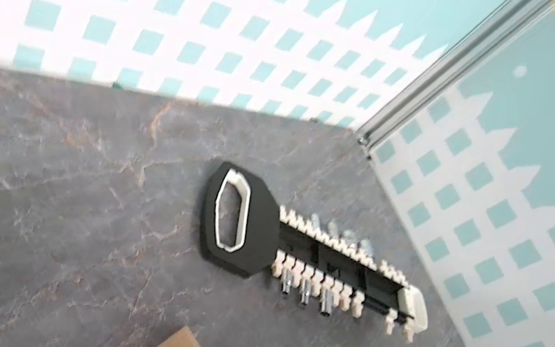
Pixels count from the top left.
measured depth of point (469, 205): 812 mm
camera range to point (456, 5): 756 mm
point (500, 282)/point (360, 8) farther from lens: point (500, 282)
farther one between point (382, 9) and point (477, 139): point (477, 139)
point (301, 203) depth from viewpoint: 629 mm
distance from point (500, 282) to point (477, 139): 200 mm
